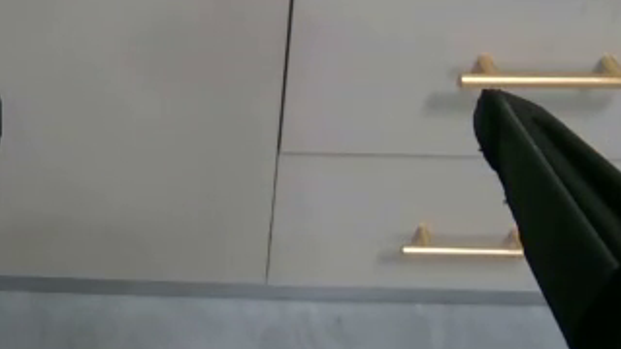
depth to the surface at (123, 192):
22.6 in.
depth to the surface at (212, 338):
30.0 in.
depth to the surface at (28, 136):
20.3 in.
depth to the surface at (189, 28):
17.7 in.
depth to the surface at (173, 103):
19.6 in.
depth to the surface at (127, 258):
25.6 in.
